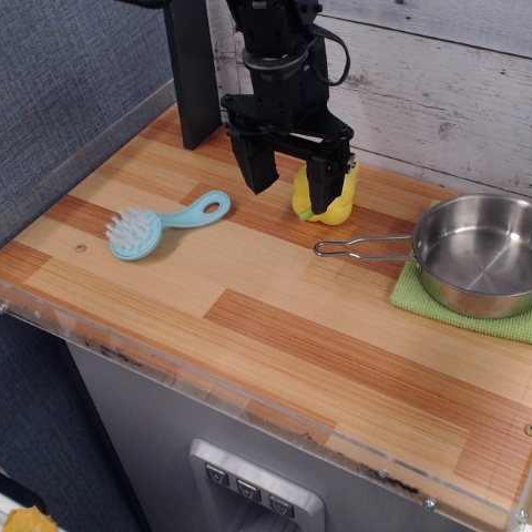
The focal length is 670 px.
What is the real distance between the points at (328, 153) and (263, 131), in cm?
5.8
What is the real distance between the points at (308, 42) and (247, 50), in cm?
4.0
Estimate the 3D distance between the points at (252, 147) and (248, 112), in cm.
2.8
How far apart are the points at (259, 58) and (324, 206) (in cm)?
10.7
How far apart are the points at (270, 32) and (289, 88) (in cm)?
3.5
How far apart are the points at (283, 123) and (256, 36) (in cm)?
5.8
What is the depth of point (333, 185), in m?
0.461
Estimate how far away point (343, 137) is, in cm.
41.3
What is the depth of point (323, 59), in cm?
42.7
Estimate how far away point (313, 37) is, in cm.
41.7
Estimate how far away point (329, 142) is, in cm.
42.9
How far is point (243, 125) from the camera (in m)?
0.458
